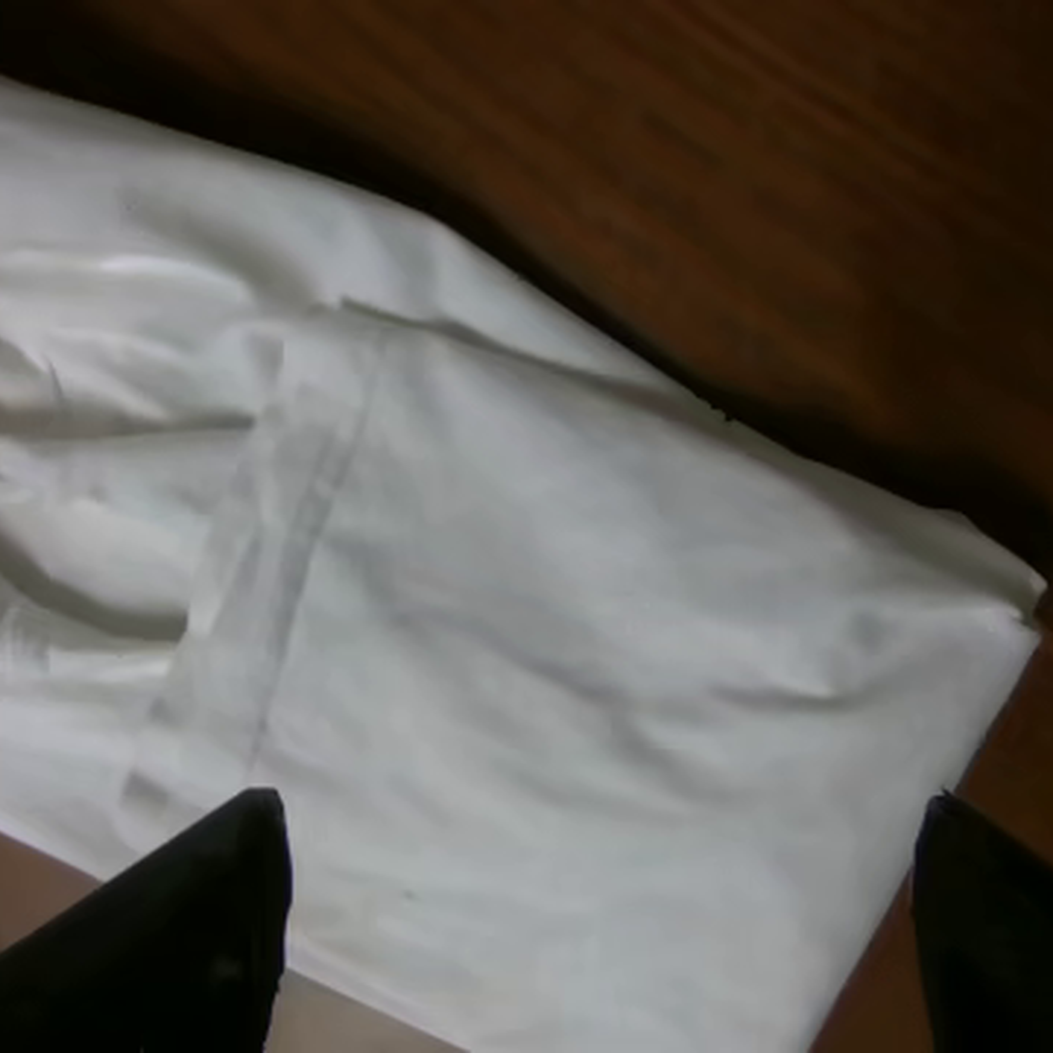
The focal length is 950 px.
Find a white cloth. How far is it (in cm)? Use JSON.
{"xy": [191, 507], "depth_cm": 25.9}
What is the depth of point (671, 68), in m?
0.231
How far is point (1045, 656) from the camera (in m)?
0.239
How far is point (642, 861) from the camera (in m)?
0.255
